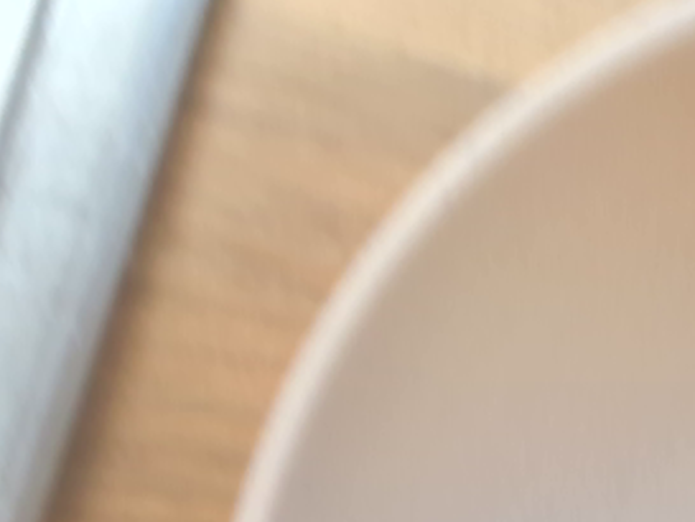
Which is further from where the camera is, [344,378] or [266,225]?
[266,225]

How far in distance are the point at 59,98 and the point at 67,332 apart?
4.2 cm

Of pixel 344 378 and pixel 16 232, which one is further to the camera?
pixel 16 232

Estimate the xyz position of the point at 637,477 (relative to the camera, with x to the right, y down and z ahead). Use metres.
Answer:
(0.047, 0.035, 0.246)

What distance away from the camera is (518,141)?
213 mm

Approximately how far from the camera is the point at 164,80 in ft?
0.91

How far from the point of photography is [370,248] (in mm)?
274

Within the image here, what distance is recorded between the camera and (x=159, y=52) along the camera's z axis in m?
0.28

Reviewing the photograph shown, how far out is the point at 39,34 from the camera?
11.11 inches

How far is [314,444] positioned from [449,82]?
83 mm

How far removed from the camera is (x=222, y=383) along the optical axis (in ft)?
0.91

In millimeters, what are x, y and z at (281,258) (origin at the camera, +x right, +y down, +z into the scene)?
(-12, 0, 276)

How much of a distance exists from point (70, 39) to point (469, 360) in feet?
0.33

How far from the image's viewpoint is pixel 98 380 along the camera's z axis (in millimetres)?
282

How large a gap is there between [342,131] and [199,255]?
34mm

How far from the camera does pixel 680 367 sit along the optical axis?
9.51 inches

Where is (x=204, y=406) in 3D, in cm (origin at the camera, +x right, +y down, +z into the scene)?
(-2.6, 2.6, 27.8)

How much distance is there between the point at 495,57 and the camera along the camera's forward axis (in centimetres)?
26.9

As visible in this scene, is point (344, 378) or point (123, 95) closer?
point (344, 378)

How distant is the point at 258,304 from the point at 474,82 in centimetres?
5.5

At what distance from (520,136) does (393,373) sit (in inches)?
1.52
